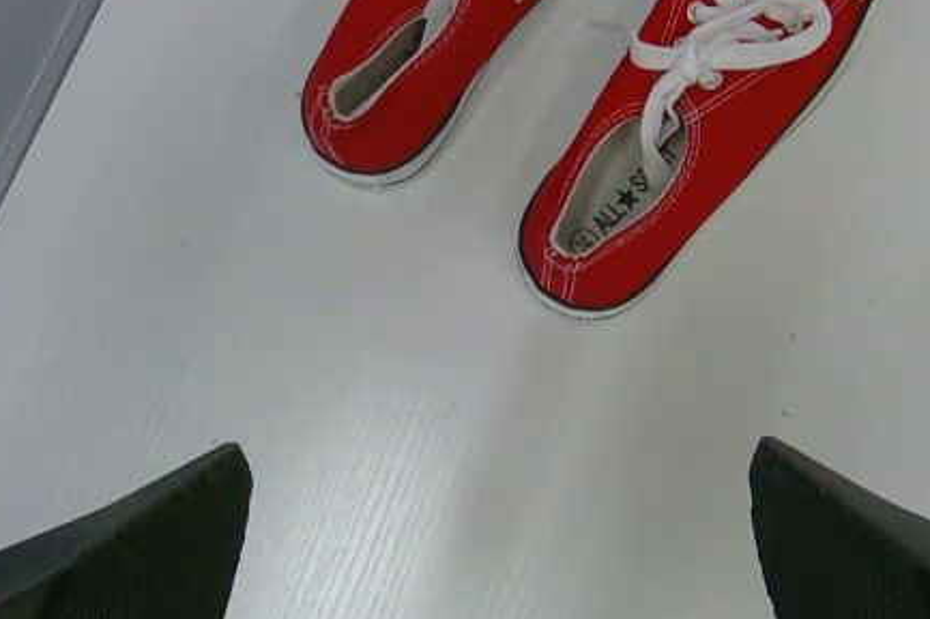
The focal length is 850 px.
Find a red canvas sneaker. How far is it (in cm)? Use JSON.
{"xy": [754, 22], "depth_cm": 34.0}
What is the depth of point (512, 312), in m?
0.377
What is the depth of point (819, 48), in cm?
34.6
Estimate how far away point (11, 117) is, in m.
0.402
